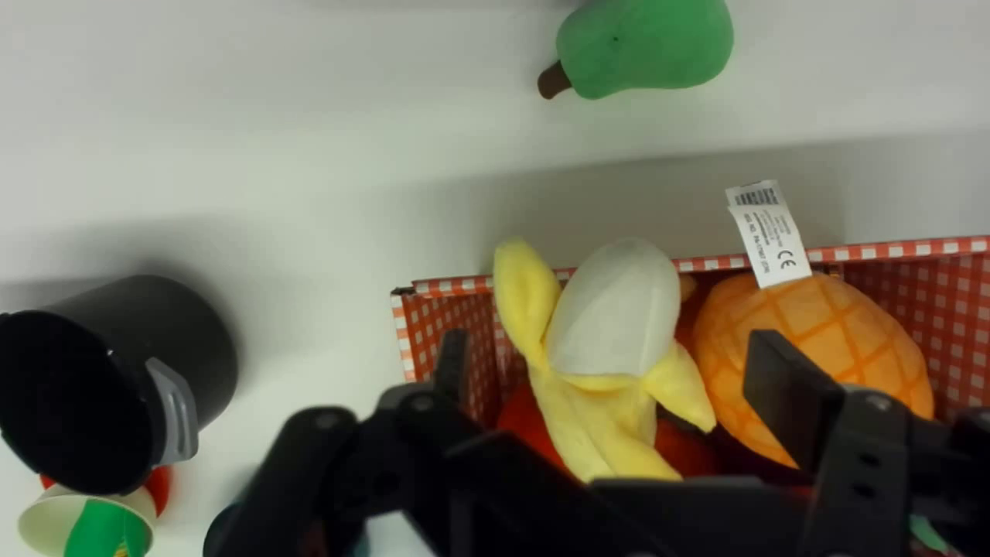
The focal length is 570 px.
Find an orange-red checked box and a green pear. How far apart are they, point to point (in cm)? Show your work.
Orange-red checked box: pixel (913, 249), depth ≈ 23.6 cm
Green pear: pixel (650, 46), depth ≈ 27.2 cm
Difference in the image plane ≈ 14.0 cm
Depth difference = 27.2 − 23.6 = 3.6 cm
Total distance = √(difference in the image plane² + depth difference²) = √(14.0² + 3.6²) = 14.5 cm
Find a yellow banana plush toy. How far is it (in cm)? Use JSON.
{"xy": [592, 414], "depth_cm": 22.0}
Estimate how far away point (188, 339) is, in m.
0.34
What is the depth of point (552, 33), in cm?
32.4
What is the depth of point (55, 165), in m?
0.37
